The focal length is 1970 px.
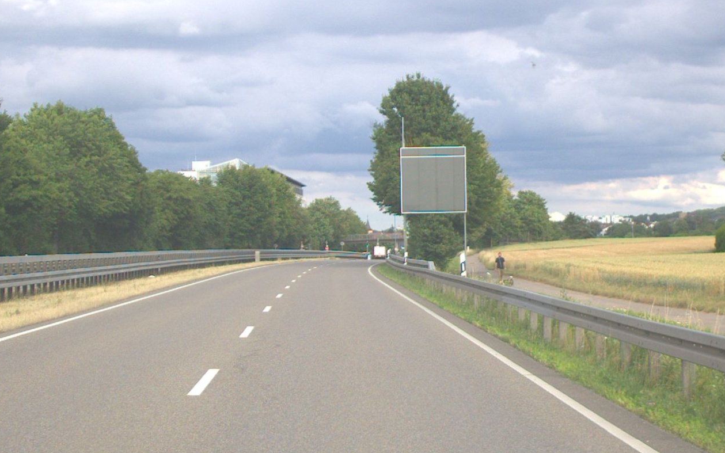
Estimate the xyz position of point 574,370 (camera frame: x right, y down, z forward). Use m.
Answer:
(2.53, 1.71, 23.58)

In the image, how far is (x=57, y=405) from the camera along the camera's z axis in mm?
18349

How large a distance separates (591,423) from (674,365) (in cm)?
398

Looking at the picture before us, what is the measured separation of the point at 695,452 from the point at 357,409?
435 cm

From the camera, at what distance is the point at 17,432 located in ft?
51.6

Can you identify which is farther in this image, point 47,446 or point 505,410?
point 505,410

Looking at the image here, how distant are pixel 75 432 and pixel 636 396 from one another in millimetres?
6291

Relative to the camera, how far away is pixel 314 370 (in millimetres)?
23401

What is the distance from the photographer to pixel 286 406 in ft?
60.8

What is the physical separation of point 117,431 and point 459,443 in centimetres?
284

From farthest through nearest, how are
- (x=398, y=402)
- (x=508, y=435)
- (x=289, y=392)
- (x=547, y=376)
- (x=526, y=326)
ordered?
(x=526, y=326), (x=547, y=376), (x=289, y=392), (x=398, y=402), (x=508, y=435)

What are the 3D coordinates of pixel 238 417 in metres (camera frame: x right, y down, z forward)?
(-1.09, 1.67, 17.32)

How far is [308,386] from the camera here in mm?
21020

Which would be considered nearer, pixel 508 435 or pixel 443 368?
pixel 508 435

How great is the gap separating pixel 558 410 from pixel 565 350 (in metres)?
9.67

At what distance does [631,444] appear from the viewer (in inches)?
592

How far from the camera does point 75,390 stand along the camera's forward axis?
19840 mm

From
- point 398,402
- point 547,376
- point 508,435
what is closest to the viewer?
point 508,435

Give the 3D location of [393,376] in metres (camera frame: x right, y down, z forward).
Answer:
(0.36, 1.69, 22.36)

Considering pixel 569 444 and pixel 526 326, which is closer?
pixel 569 444

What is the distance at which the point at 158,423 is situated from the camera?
16502 millimetres

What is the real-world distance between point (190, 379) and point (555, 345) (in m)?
8.72

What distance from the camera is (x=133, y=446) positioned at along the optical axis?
48.6 feet
